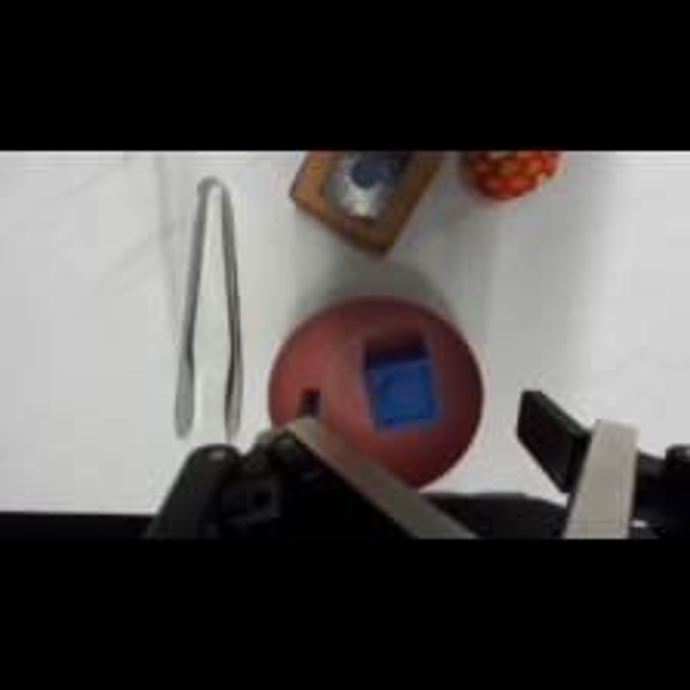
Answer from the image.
| the round shallow pink bowl at (315, 358) depth | 339 millimeters |
| depth of the point at (186, 340) | 346 millimeters |
| distance from camera to the point at (275, 312) | 342 millimeters |
| camera range to the point at (201, 238) | 327 millimeters |
| depth at the point at (383, 426) | 314 millimeters |
| estimated 3D distance, the round shallow pink bowl at (315, 358) to the point at (127, 414) | 200 millimeters |
| depth reading for the point at (669, 238) | 320 millimeters |
| the point at (127, 414) depth | 371 millimeters |
